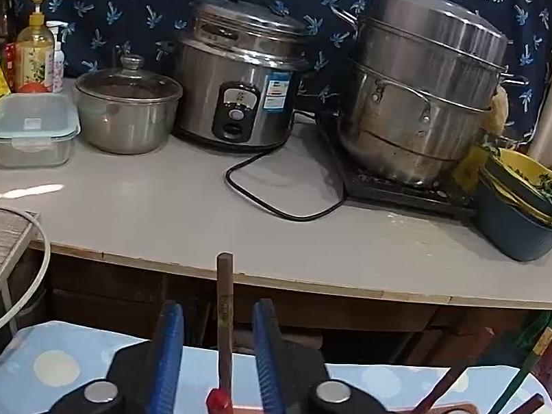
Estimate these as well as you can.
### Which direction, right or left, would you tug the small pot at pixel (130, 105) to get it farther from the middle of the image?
left

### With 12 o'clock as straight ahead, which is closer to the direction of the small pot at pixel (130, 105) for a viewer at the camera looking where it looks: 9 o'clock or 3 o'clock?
9 o'clock

